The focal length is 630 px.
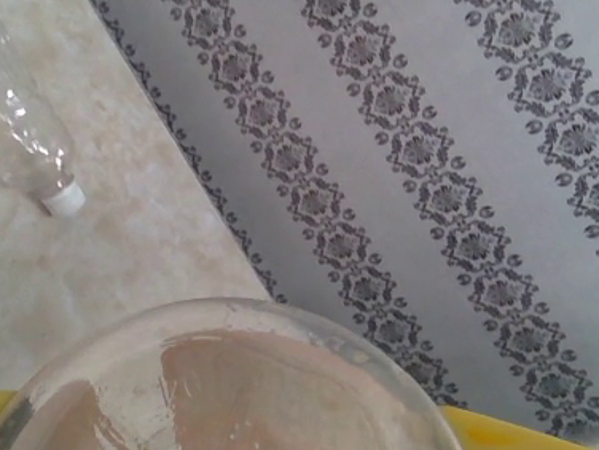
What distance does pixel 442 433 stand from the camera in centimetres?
8.3

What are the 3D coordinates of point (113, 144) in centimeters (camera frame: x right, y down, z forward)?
(-17.8, -7.7, 58.3)

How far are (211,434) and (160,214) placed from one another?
0.54m

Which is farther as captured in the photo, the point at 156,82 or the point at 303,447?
the point at 156,82

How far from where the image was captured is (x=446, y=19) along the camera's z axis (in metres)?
0.62

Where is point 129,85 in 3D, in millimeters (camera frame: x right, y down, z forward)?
(-180, -148, 644)

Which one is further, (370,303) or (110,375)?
(370,303)

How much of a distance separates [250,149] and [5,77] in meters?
0.35

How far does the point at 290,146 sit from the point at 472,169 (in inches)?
7.67

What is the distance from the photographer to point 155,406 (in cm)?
7.9

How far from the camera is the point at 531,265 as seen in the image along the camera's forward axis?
2.235 feet

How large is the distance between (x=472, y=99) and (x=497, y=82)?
0.03 m

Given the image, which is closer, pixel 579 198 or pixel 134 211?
pixel 134 211

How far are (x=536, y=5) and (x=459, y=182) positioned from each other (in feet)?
0.60

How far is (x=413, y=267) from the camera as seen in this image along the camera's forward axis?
0.72 m

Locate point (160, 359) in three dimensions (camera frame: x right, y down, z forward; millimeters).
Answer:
(-19, 18, 82)

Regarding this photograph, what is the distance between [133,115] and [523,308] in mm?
458

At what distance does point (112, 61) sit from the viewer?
25.06 inches

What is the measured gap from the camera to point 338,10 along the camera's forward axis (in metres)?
0.65

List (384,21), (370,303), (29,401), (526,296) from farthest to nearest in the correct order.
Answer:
1. (370,303)
2. (526,296)
3. (384,21)
4. (29,401)

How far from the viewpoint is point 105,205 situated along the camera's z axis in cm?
54.2

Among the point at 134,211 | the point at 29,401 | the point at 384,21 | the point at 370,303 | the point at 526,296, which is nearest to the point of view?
the point at 29,401

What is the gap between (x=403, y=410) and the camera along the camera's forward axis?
0.278 ft
